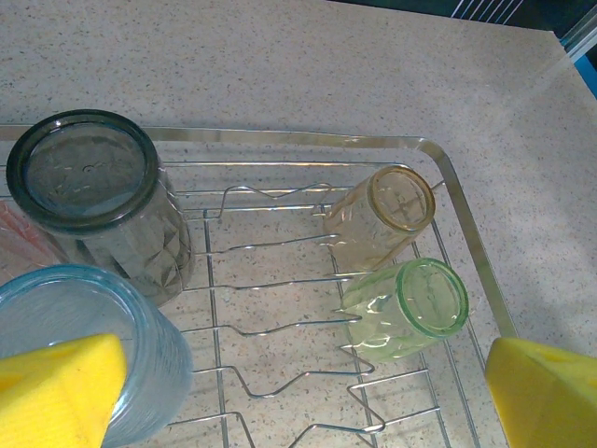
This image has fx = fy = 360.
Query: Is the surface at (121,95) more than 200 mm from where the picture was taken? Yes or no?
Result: yes
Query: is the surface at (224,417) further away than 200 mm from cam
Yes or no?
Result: yes
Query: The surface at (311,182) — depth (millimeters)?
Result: approx. 386 mm
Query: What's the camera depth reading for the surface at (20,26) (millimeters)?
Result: approx. 376 mm
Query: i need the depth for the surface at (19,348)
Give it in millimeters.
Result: approx. 126 mm
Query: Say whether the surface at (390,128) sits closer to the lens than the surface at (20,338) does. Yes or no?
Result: no
